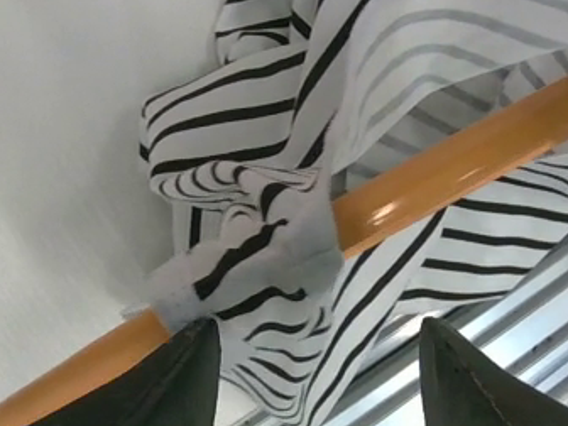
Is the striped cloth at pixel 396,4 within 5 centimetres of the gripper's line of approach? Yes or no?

Yes

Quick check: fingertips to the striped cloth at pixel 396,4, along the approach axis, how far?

12.9 centimetres

